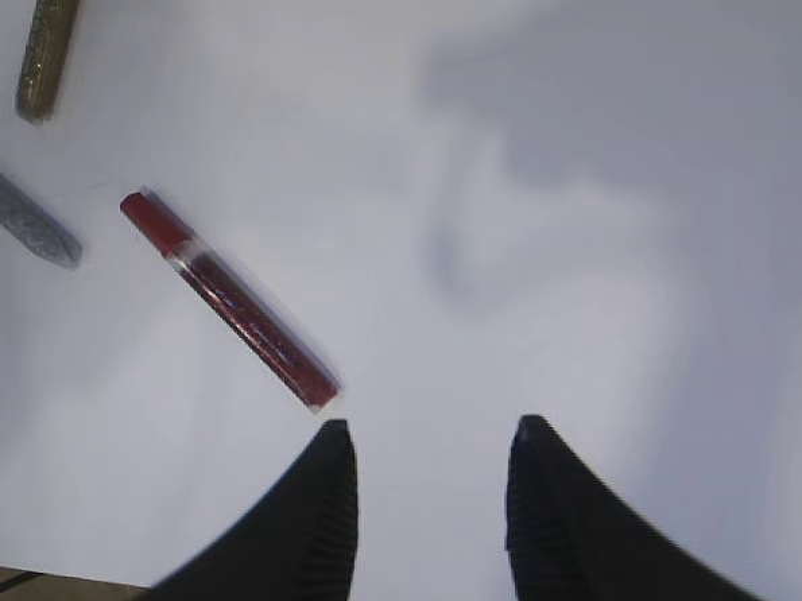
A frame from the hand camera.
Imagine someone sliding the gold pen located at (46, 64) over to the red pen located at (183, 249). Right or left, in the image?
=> right
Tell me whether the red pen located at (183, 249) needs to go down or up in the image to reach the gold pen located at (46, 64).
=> up
